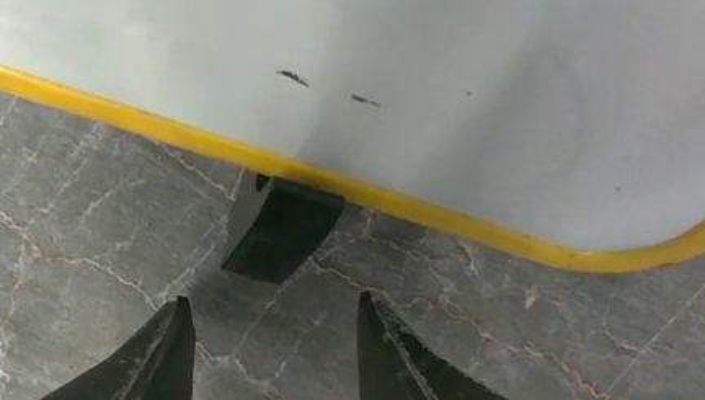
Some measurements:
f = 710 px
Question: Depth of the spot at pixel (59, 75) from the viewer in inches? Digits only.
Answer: 4.5

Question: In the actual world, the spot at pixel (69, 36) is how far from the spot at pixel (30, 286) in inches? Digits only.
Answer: 2.5

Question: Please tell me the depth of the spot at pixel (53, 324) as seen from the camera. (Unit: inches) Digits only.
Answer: 5.9

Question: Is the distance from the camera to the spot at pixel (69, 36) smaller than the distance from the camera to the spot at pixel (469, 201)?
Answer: Yes.

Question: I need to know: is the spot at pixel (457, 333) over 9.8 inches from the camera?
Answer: No.

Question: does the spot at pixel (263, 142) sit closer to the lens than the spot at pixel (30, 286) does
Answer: Yes.

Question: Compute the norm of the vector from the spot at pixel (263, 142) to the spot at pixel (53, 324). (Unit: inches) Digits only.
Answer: 2.7

